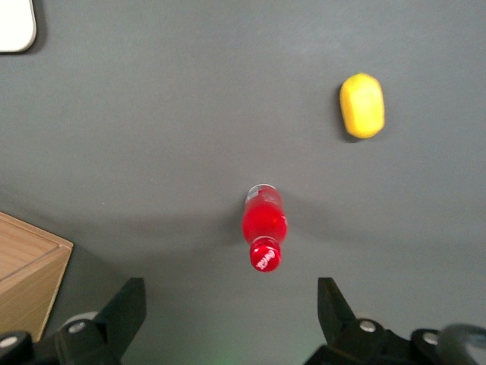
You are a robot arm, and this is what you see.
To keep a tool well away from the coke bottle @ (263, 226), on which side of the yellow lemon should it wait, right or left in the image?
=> right
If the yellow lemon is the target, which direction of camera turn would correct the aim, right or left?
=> right
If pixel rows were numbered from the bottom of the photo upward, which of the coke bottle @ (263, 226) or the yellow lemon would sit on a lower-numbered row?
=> the coke bottle
